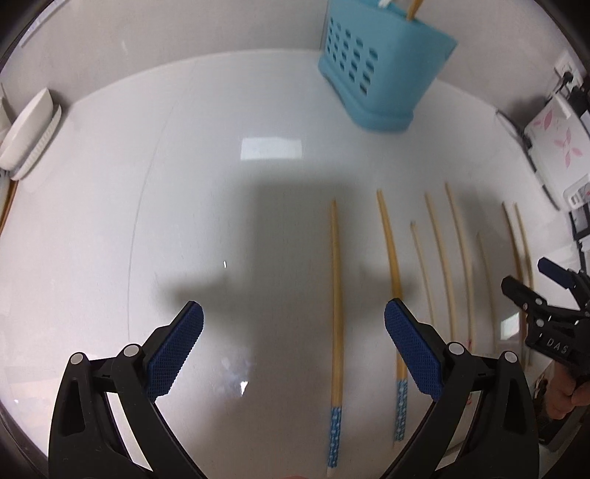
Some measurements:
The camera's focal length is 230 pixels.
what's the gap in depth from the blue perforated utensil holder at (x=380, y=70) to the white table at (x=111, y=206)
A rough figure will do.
1 inch
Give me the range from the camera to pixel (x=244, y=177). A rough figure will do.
7 inches
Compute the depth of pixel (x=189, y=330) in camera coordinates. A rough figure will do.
4 inches
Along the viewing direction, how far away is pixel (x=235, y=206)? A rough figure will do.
7 inches
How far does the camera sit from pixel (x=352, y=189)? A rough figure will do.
7 inches
